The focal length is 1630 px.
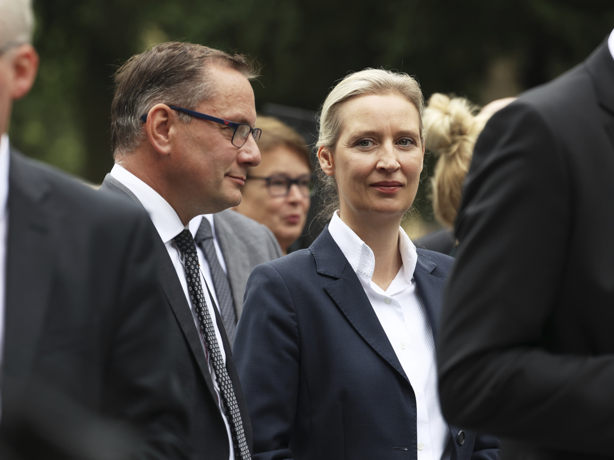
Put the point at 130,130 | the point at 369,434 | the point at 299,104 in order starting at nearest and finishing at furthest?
1. the point at 369,434
2. the point at 130,130
3. the point at 299,104

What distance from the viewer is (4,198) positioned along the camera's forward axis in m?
3.14

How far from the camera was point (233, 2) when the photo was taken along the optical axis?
25812mm

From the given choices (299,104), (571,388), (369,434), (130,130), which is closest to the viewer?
(571,388)

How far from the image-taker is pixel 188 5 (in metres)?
26.5

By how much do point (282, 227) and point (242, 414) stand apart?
5.77 metres

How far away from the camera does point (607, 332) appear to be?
9.90ft

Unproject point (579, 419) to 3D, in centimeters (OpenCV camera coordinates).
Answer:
(49, 34, 292)

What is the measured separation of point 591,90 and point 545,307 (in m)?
0.51

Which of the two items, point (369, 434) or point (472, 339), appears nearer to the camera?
point (472, 339)

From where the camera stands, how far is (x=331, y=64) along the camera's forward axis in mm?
24484

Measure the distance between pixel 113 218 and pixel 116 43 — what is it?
24.6 meters

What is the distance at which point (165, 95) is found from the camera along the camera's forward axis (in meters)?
6.14

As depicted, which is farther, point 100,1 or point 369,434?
point 100,1

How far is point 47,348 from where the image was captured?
9.69 feet

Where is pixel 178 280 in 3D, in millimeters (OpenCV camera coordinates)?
(-400, 158, 5082)

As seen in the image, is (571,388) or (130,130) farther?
(130,130)

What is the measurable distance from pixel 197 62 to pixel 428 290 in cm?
127

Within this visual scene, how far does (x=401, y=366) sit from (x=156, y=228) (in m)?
0.99

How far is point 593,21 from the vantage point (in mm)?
20814

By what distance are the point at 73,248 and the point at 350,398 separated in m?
2.04

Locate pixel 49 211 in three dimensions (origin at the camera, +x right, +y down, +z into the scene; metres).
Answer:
(-0.50, -0.04, 3.18)

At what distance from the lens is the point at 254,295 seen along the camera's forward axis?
5.39 m
